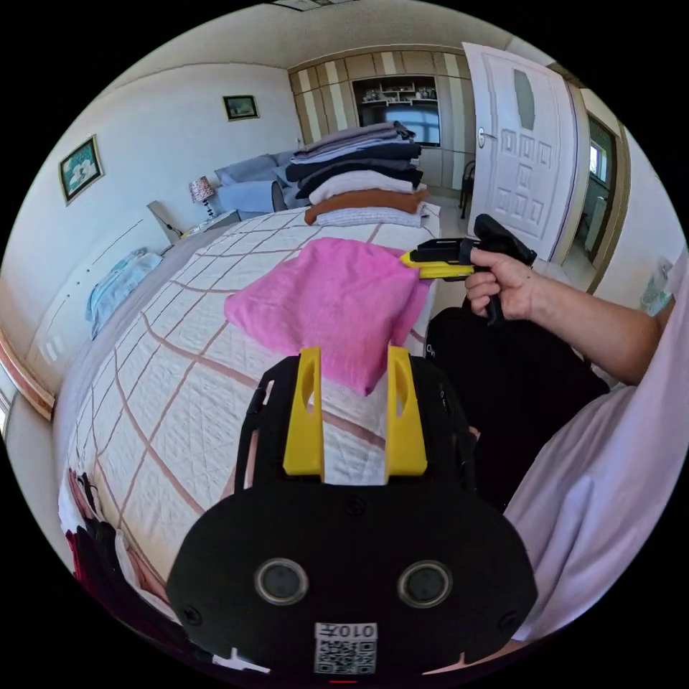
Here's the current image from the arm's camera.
Range to pixel column 185, row 244? (in inches) Tell me briefly.
Depth: 41.7 inches.
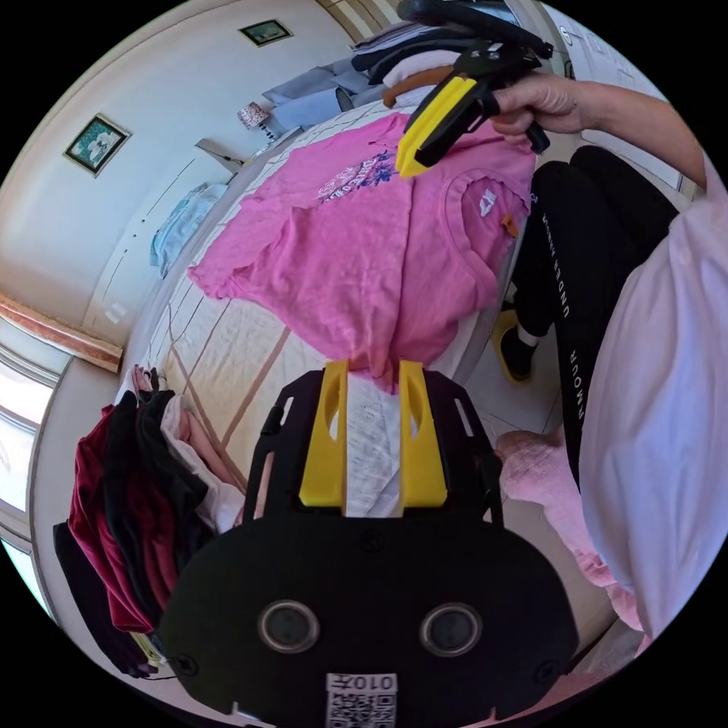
Range to pixel column 515, row 464? (in inches) Tell me briefly.
Depth: 12.8 inches.
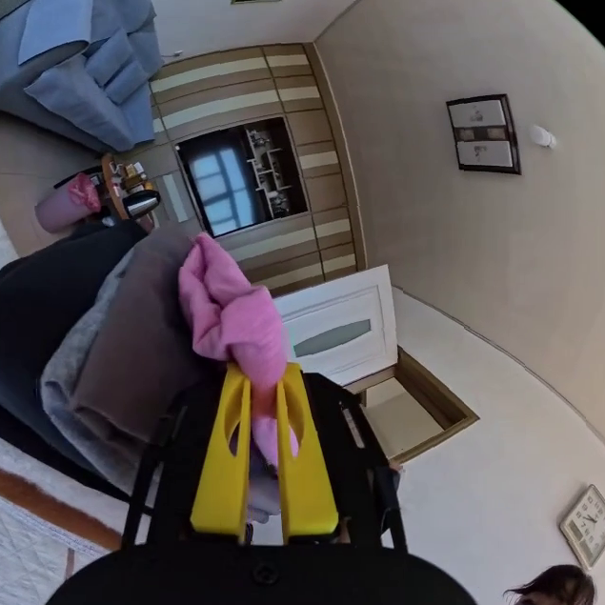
Range to pixel column 353, row 196? (in inches) Tell me briefly.
Depth: 139.1 inches.
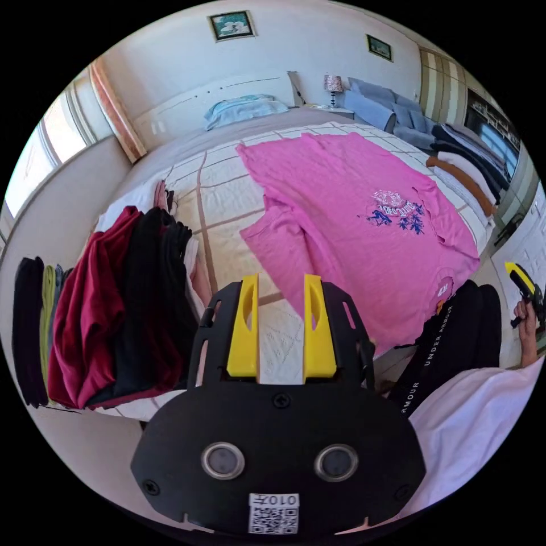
Range to pixel column 333, row 396? (in inches) Tell me briefly.
Depth: 1.8 inches.
